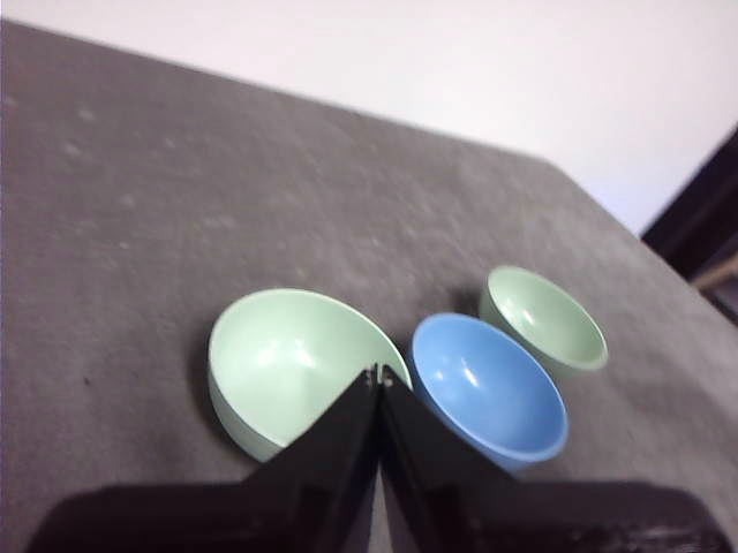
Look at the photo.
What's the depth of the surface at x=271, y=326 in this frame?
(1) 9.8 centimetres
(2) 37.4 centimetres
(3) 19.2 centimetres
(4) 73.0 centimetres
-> 2
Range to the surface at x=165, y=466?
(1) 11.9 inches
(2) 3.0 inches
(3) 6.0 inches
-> 1
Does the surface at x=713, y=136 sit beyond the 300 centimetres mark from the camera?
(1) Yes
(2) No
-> 2
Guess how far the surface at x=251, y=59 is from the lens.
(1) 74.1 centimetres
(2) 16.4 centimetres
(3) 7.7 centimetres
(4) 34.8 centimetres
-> 1
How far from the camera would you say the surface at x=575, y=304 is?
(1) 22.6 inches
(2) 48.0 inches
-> 1
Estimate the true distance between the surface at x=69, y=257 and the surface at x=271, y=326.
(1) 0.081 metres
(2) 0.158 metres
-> 2
